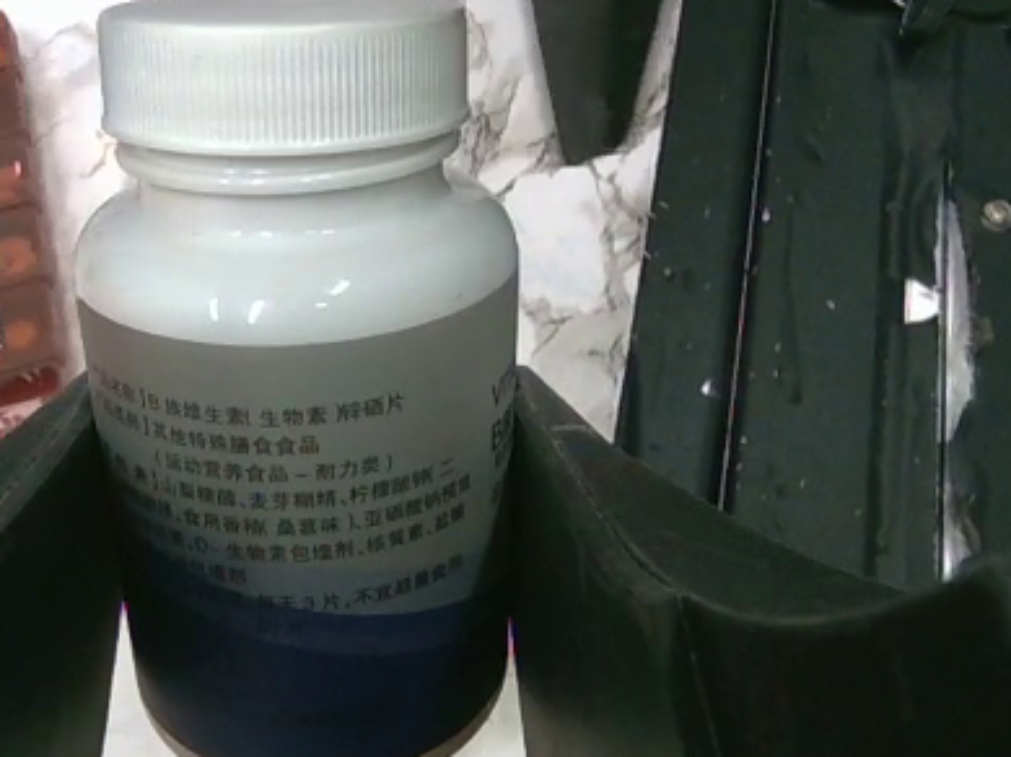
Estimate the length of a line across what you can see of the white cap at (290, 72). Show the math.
Real span ≈ 3.6 cm
Edges: (102, 72), (465, 72)
Span in pixels = 465 - 102 = 363 px
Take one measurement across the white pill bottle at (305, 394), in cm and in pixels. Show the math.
Real span ≈ 4.5 cm
Edges: (94, 394), (511, 394)
Span in pixels = 511 - 94 = 417 px
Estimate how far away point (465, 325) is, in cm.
10.1
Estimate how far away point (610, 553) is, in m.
0.082
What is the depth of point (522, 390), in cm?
13.2
